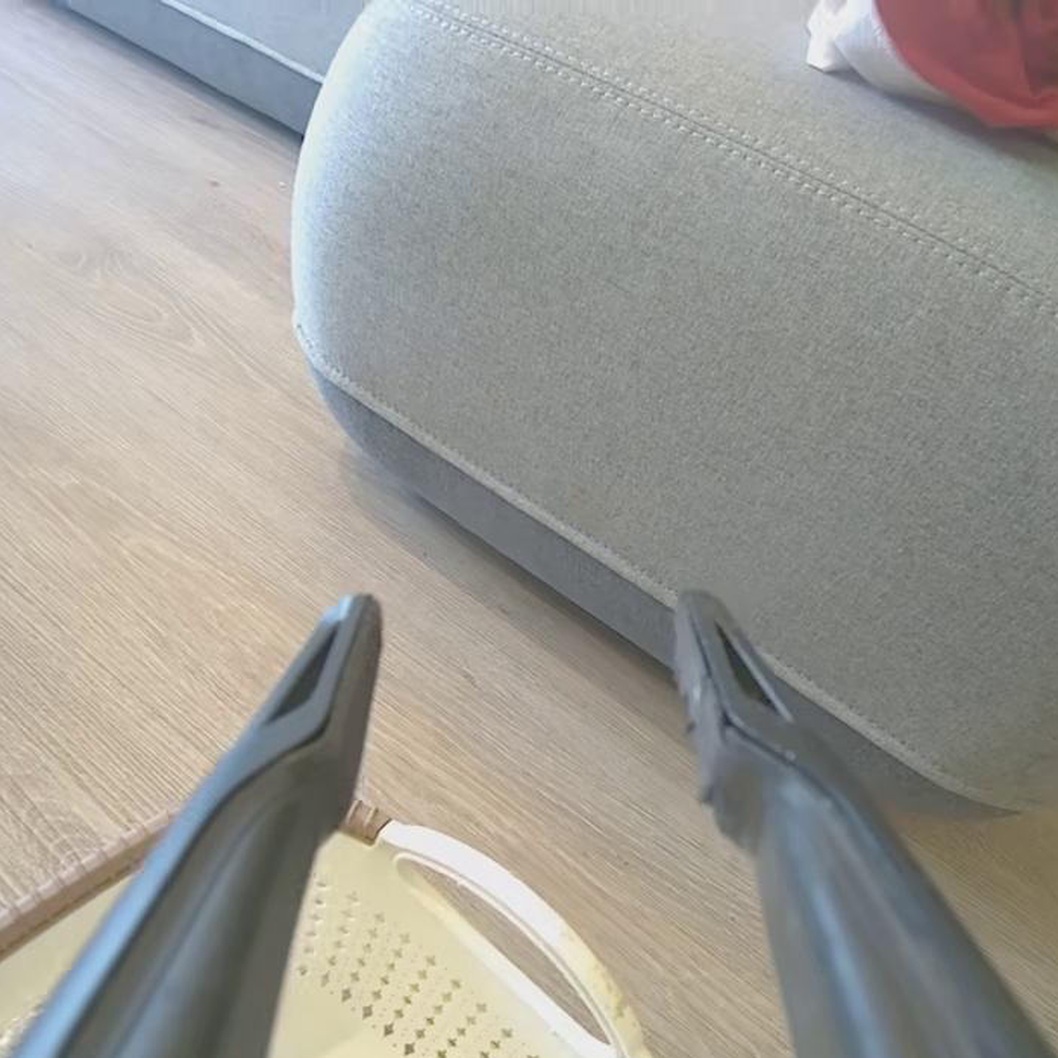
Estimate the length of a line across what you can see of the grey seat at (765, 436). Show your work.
True size ≈ 32.4 cm
Endpoints: (641, 646), (956, 117)
Size in the image = sqrt((956 - 641)^2 + (646 - 117)^2) = 616 px
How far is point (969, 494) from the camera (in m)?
0.316
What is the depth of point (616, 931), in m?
0.405
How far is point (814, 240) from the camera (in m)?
0.313
